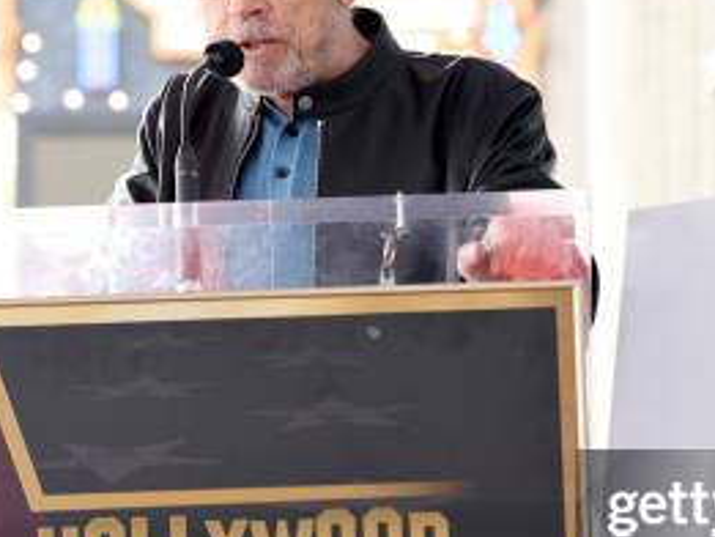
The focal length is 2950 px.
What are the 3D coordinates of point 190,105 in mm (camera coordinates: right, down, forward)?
(-227, -222, 4021)

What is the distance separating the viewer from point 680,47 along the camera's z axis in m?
23.1

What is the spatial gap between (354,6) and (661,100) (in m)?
19.4

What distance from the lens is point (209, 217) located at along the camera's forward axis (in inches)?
129

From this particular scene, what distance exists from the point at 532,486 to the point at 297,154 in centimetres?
97

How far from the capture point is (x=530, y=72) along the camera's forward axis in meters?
30.0

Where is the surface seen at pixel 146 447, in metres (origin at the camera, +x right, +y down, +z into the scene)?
(-0.23, 0.19, 3.19)

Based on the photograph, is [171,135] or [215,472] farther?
[171,135]

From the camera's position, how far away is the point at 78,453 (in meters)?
3.18

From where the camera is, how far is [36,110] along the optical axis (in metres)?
29.4

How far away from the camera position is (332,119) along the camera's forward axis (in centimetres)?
401

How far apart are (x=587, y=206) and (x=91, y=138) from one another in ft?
86.8

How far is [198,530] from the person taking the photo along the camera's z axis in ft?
10.4

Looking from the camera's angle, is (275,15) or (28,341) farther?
(275,15)

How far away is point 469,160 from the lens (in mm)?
3897

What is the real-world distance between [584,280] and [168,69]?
2759 cm

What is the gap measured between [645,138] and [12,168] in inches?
308

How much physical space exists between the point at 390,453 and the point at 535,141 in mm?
814

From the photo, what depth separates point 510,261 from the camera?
3223 millimetres

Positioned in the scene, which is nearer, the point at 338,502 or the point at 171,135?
the point at 338,502

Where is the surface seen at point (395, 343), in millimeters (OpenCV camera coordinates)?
(42, 82, 3194)
